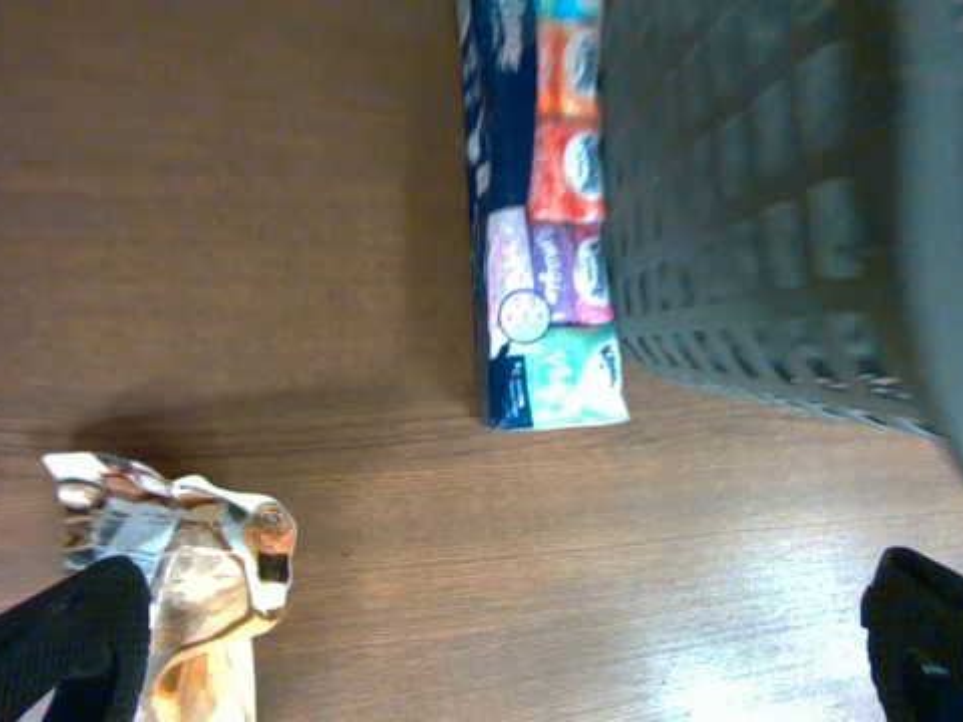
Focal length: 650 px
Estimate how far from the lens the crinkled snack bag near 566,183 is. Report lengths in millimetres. The camera is 339 mm from the crinkled snack bag near 566,183.
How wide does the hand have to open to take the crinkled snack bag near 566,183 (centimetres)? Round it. Close to 4 cm.
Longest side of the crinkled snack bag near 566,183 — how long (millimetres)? Somewhere around 53 mm.
